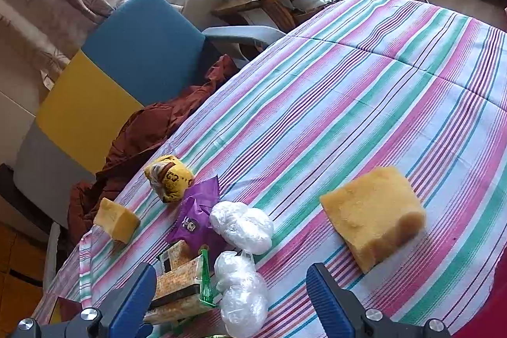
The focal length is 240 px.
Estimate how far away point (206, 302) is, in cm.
19.1
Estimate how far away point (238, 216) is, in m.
0.223
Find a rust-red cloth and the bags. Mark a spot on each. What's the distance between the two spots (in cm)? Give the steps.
Rust-red cloth: pixel (157, 121), depth ≈ 55.3 cm
Bags: pixel (242, 227), depth ≈ 21.3 cm
Offset in the image plane ≈ 28.8 cm
Depth offset = 55.3 - 21.3 = 34.0 cm
Distance = √(offset in the image plane² + depth offset²) = √(28.8² + 34.0²) = 44.6 cm
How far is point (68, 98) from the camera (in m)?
0.762
